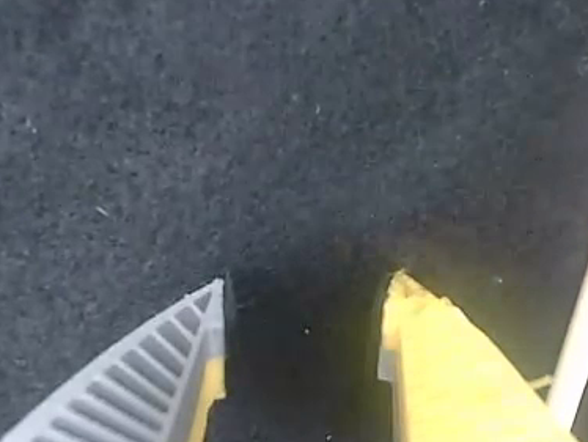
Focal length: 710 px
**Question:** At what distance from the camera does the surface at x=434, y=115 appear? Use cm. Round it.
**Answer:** 12 centimetres

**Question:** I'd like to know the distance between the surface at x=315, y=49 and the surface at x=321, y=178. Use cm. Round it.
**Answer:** 2 centimetres

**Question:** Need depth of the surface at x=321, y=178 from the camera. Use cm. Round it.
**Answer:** 12 centimetres

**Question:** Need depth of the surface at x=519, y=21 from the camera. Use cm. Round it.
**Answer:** 11 centimetres

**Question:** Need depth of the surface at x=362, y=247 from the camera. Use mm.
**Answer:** 126 millimetres

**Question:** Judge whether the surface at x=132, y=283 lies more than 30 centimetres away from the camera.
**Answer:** No

